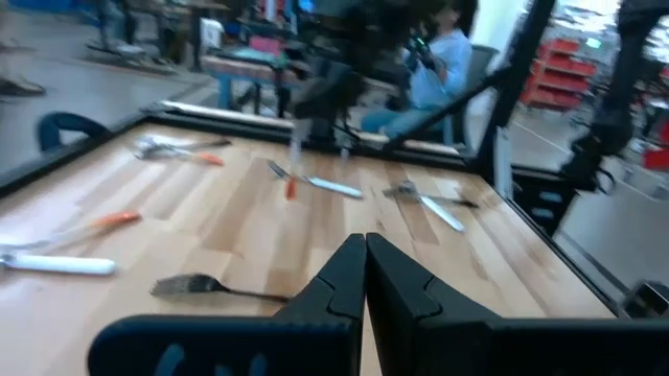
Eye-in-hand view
real distance the point at x=547, y=59 to the point at x=110, y=283 = 575.7 centimetres
the point at x=558, y=263 depth value = 47.6 centimetres
depth of the point at x=547, y=59 = 470.9 centimetres
estimated 3D distance, the point at x=220, y=204 to the point at x=538, y=287 = 42.8 centimetres
